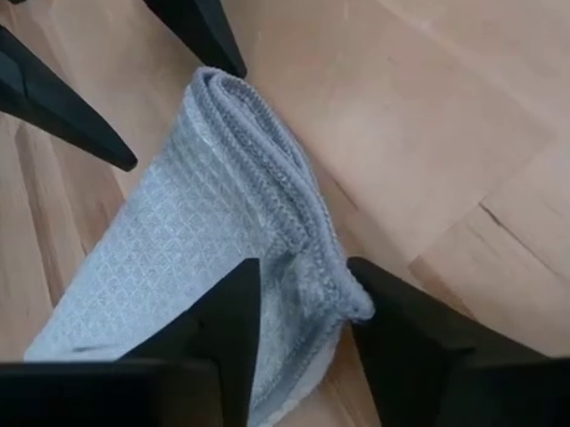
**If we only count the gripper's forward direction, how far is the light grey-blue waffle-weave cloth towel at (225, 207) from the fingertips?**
Approximately 1 in.

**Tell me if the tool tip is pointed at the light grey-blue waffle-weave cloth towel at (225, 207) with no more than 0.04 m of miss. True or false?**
True.

